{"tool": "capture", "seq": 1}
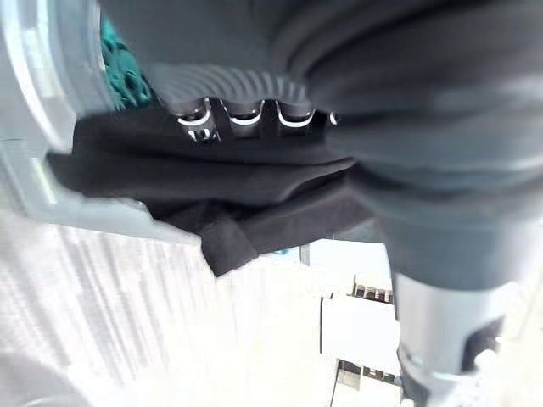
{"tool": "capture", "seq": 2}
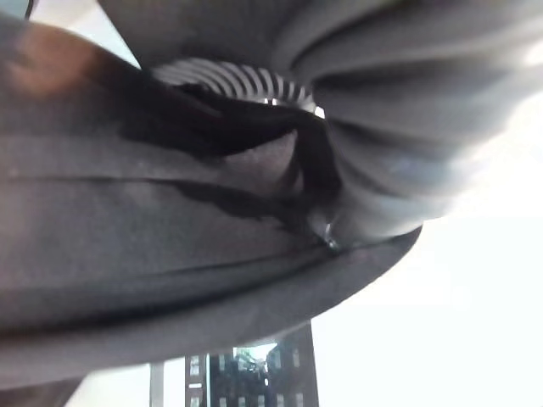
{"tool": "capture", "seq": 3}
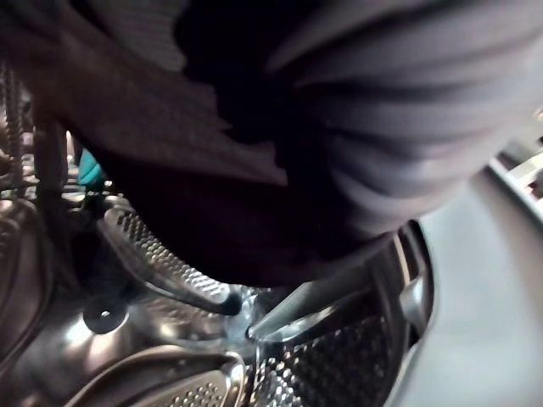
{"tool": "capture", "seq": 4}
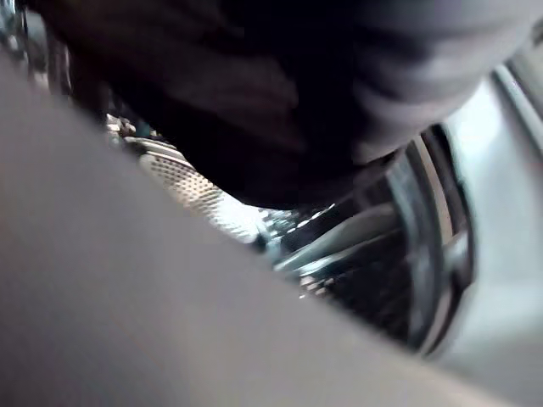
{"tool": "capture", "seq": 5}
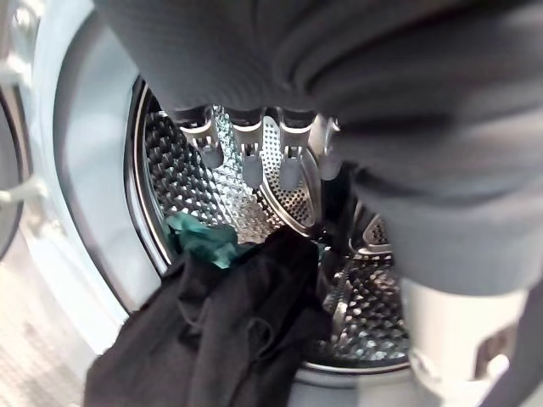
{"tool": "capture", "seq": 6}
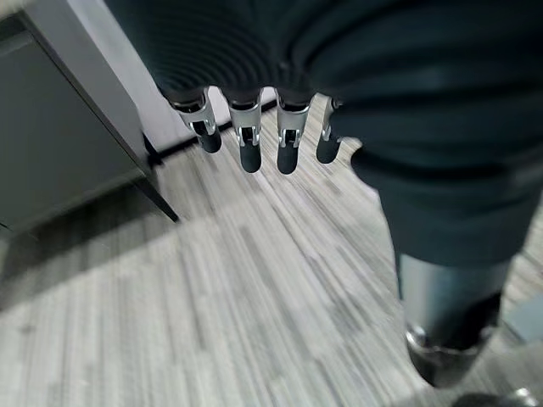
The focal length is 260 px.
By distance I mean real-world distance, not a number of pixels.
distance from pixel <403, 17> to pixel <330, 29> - 2 centimetres.
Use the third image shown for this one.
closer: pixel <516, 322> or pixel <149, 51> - Pixel <149, 51>.
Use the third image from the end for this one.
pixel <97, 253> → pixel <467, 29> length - 9 centimetres.
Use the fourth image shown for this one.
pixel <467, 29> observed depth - 5 centimetres.
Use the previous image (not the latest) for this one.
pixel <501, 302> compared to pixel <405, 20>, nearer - Pixel <405, 20>.
